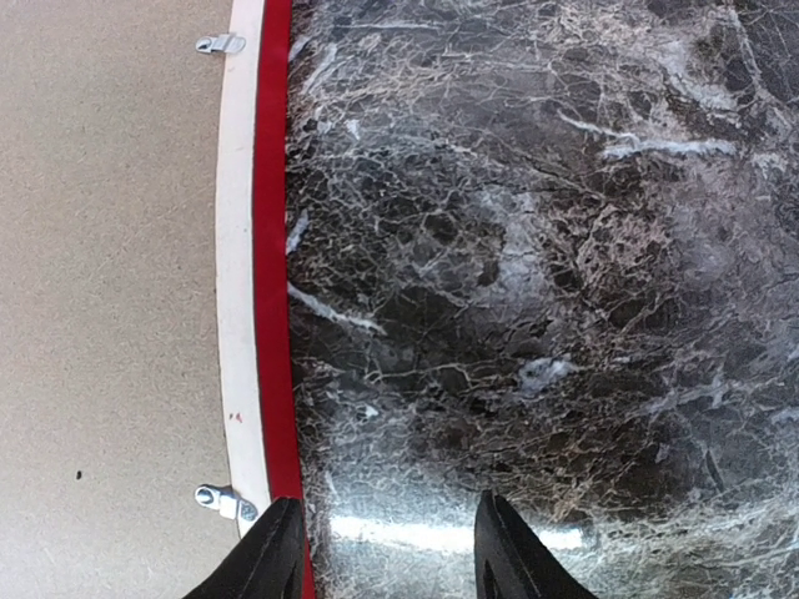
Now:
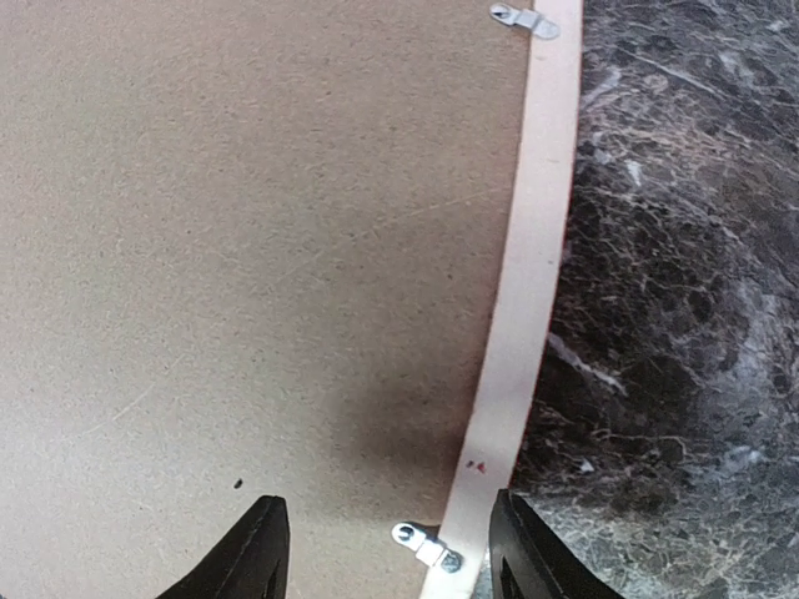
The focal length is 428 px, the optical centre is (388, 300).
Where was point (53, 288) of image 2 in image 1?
out of view
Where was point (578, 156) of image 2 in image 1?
[303, 135]
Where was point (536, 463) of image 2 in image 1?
[325, 416]
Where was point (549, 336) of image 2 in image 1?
[299, 297]
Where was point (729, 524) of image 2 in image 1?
[559, 448]
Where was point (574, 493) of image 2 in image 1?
[368, 439]
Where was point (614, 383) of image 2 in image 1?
[371, 325]
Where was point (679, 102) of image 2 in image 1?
[392, 50]
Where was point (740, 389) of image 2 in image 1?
[514, 299]
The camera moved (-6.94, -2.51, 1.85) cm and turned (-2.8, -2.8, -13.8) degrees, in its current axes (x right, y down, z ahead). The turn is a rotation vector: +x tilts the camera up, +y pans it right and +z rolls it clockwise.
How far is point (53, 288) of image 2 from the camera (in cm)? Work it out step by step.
In image 1: out of view, so can't triangulate
Estimated depth ~ 15.8 cm
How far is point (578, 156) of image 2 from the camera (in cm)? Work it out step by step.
In image 1: (303, 135)
Lens distortion: too large to triangulate
Estimated depth ~ 12.5 cm
